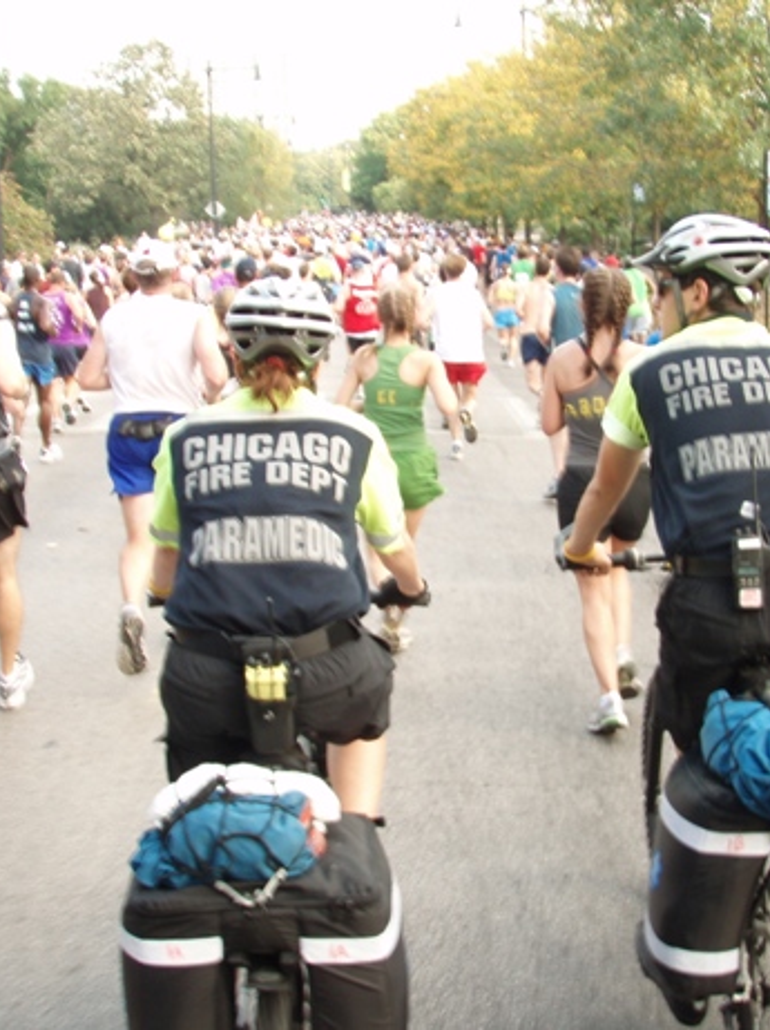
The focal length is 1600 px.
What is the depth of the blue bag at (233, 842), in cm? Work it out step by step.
Opposite edges: (130, 865), (315, 856)
True span ≈ 35.0 cm
Span in pixels = √((315 − 130)² + (865 − 856)²) = 185 px
Distance = focal length × true span ÷ span in pixels = 1600 × 35.0 ÷ 185 = 302.7 cm
